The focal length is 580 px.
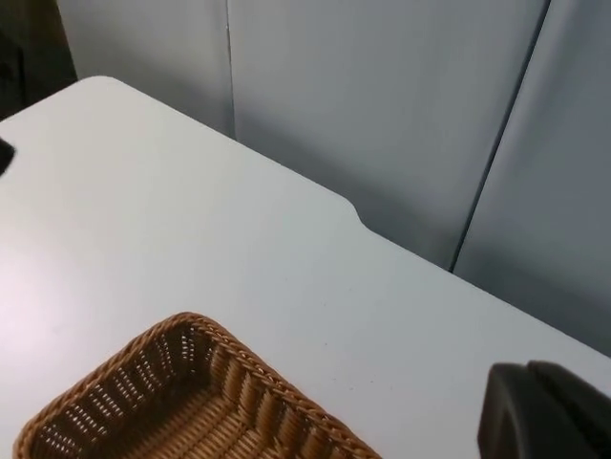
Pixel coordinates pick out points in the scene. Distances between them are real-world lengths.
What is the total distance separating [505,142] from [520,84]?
0.215 feet

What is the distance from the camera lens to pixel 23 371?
573 millimetres

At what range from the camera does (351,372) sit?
0.60m

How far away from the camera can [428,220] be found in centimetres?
73.2

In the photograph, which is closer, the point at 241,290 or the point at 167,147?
the point at 241,290

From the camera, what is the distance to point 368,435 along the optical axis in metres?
0.55

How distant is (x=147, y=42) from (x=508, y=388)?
2.967 ft

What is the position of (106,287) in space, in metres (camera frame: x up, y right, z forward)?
(-0.046, -0.221, 0.654)

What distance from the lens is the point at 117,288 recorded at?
0.65m

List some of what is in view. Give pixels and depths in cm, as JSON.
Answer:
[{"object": "basket", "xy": [191, 403], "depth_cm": 55.1}, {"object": "grey wall", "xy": [383, 116], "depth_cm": 68.2}]

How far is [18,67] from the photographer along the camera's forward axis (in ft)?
7.52

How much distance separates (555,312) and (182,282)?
1.424 ft

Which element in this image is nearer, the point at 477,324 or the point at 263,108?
the point at 477,324

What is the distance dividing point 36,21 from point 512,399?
2.44 metres

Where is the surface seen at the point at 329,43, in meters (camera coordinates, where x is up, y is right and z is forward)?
(0.232, 0.029, 0.671)

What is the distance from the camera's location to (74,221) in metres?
0.72

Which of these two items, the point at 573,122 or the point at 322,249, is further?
the point at 322,249

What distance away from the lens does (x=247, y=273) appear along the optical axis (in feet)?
2.25
